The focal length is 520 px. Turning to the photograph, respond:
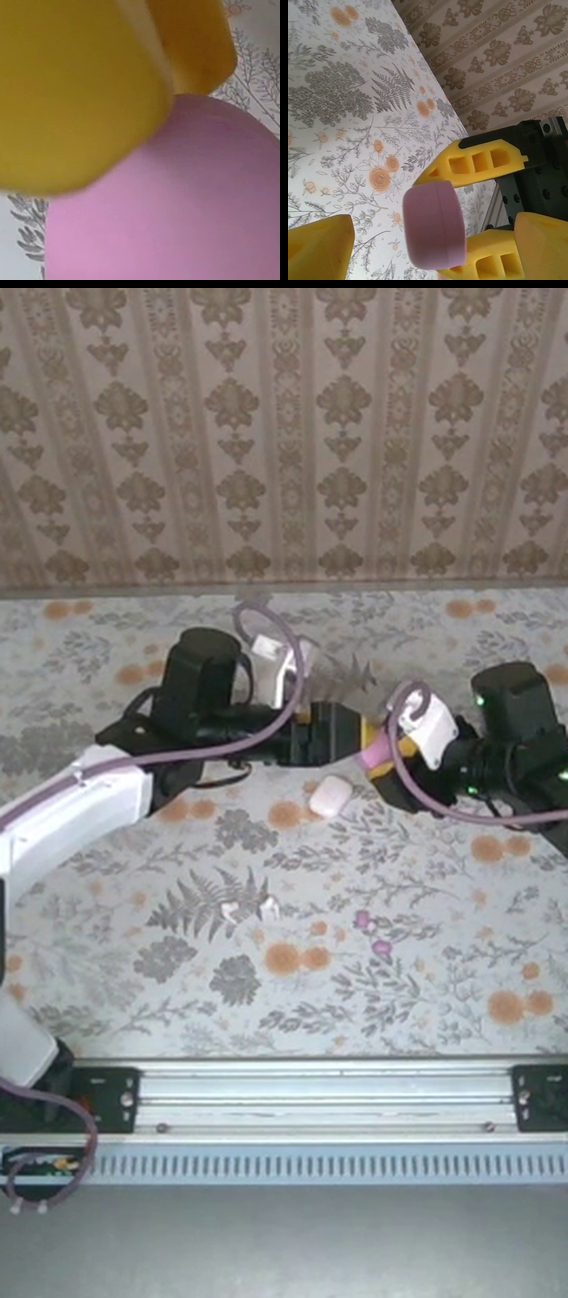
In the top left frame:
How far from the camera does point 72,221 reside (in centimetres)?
7.2

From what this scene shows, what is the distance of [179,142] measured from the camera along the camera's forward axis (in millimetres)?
69

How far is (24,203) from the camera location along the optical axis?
0.310 m

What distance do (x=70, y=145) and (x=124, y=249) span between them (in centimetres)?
2.5

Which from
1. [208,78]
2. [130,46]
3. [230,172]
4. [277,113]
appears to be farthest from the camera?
[277,113]

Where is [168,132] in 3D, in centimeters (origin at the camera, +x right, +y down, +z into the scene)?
(0.4, -0.1, 6.9)

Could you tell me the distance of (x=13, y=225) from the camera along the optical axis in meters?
0.303

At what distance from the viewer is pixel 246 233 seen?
6.9 cm

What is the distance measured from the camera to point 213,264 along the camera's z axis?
0.069 metres

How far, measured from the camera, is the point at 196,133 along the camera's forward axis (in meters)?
0.069

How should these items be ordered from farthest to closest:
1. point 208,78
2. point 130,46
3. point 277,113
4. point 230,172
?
1. point 277,113
2. point 208,78
3. point 230,172
4. point 130,46

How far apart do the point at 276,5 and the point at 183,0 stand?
281 mm

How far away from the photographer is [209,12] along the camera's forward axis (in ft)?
0.381

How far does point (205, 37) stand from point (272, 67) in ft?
0.794

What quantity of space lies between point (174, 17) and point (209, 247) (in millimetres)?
63

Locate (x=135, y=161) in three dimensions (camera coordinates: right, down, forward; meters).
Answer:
(0.000, 0.003, 0.070)

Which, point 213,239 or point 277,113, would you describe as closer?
point 213,239

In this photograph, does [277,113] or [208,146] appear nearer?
[208,146]

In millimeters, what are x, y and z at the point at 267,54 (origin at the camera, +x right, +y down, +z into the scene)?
(89, -60, 352)

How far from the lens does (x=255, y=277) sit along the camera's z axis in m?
0.069

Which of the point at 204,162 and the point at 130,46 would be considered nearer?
the point at 130,46
